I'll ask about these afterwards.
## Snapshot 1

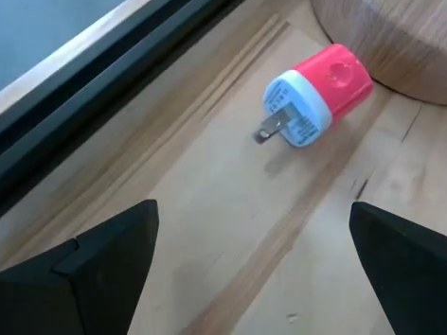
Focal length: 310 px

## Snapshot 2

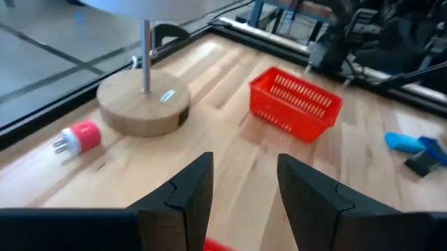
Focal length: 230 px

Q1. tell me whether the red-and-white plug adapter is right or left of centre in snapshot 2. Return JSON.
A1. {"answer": "left"}

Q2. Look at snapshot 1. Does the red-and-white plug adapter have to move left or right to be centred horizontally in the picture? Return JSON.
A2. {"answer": "left"}

